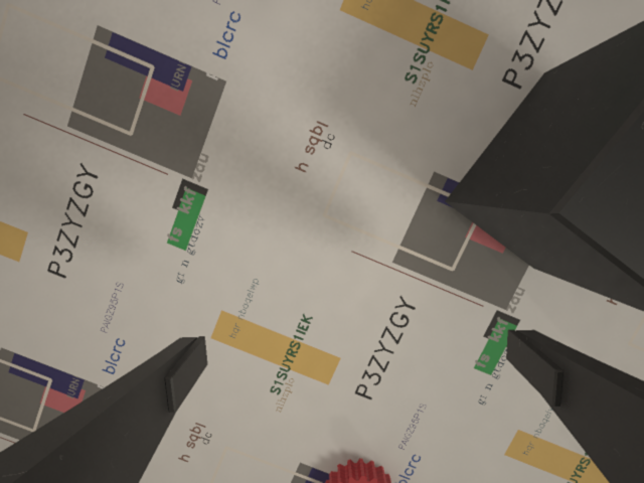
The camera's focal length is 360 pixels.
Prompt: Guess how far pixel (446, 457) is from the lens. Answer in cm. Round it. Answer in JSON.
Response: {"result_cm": 20}

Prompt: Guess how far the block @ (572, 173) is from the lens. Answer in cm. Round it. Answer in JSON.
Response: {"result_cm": 10}

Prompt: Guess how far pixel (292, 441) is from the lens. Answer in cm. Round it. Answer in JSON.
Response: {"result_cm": 20}

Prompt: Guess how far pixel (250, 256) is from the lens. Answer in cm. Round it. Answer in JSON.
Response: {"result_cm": 18}

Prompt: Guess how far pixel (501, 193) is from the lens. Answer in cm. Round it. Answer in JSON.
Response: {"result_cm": 13}

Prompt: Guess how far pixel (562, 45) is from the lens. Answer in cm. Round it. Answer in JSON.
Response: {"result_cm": 17}

